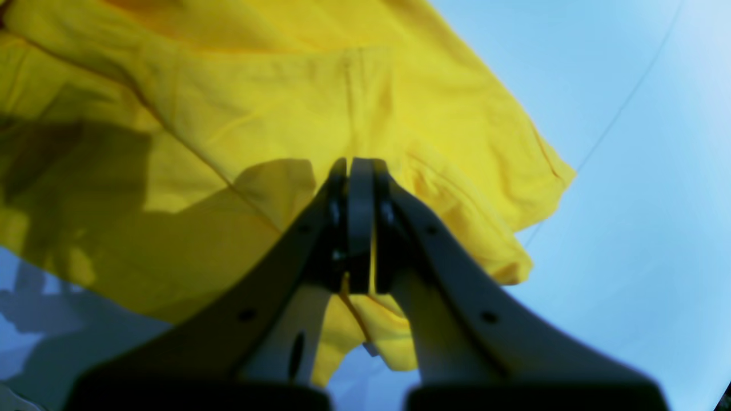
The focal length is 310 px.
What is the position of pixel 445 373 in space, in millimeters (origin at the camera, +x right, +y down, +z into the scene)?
(17, 37, 69)

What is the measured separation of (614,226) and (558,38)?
0.182 metres

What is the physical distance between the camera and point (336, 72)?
0.151 metres

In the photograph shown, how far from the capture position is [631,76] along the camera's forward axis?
0.241m

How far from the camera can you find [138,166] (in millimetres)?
129

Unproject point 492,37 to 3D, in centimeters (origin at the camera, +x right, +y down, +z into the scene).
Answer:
(7.4, -10.0, 18.5)

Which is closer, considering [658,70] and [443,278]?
[443,278]

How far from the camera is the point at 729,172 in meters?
0.349

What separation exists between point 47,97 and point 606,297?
0.431m

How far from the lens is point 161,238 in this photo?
0.458ft

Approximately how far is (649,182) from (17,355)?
17.95 inches

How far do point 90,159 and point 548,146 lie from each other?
259mm

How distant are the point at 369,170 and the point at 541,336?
66mm

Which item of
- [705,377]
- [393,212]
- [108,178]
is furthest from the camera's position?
[705,377]

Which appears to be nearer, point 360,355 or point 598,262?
point 360,355

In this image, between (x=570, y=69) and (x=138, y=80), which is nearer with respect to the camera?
(x=138, y=80)

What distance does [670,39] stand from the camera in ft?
0.818

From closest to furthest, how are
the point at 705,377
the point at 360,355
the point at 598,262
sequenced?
1. the point at 360,355
2. the point at 598,262
3. the point at 705,377

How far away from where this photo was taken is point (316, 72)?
14.9cm

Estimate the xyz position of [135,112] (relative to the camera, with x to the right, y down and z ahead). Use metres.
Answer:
(-0.093, -0.038, 0.125)

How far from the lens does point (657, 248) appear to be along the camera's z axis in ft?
1.072

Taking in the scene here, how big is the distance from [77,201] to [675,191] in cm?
47.0

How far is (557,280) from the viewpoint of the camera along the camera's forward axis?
0.894 feet
